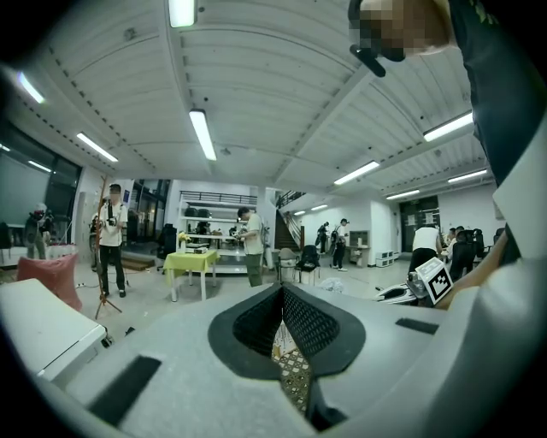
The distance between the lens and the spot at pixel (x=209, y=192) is 5.93 metres.
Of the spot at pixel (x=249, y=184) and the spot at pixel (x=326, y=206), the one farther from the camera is the spot at pixel (x=326, y=206).
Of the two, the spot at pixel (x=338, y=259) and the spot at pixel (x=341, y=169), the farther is the spot at pixel (x=338, y=259).
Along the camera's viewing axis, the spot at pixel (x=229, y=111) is 1.52 metres out.
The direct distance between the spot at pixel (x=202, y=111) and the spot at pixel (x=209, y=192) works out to 5.39 metres.
